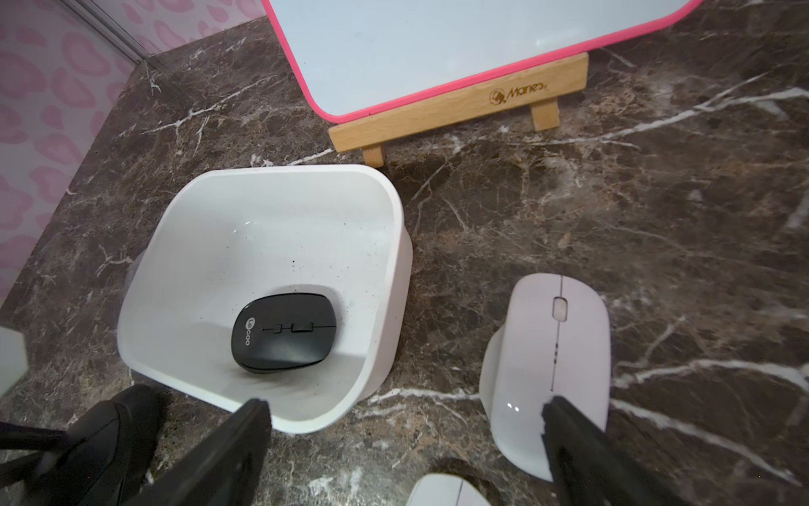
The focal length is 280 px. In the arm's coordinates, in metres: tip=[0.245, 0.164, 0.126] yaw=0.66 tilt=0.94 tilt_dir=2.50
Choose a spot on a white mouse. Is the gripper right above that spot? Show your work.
White mouse: pixel (551, 364)
Spot straight below the gripper: (460, 404)
Gap right in the image ≈ 0.057 m
Gap up in the image ≈ 0.020 m
Image right, in the arm's axes = (cos(yaw), sin(yaw)) = (cos(0.66), sin(0.66)) = (0.790, 0.613)
Image up, in the arm's axes = (-sin(yaw), cos(yaw)) = (-0.613, 0.790)
Move = gap right × image right + gap up × image up = 0.057 × (0.790, 0.613) + 0.020 × (-0.613, 0.790) = (0.033, 0.051) m
Target = tip + move = (0.245, 0.164) + (0.033, 0.051) = (0.278, 0.215) m
Length of the move = √(0.033² + 0.051²) = 0.061 m
Lined up (within 0.02 m)? 0.061 ≥ 0.02, so no
